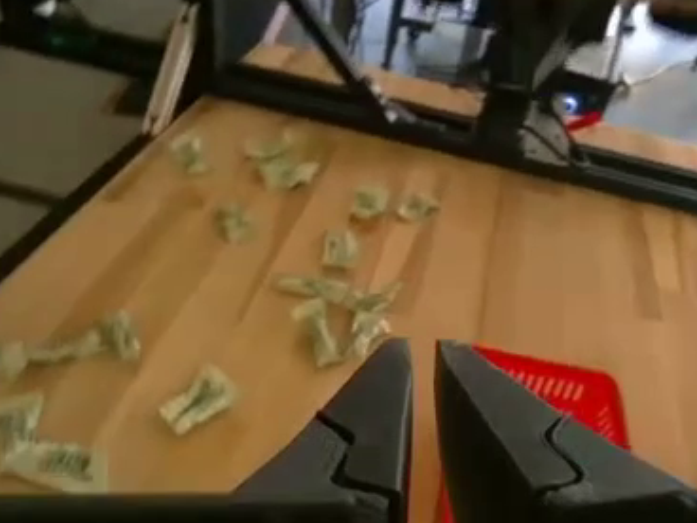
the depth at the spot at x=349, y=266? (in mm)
approximately 551 mm
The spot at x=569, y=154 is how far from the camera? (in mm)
approximately 697 mm
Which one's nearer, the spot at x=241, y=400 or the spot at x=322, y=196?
the spot at x=241, y=400
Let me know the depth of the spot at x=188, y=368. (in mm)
approximately 447 mm
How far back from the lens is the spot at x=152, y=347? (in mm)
approximately 457 mm
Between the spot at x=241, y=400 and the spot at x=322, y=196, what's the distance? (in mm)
approximately 261 mm
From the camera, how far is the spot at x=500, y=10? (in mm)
approximately 379 mm
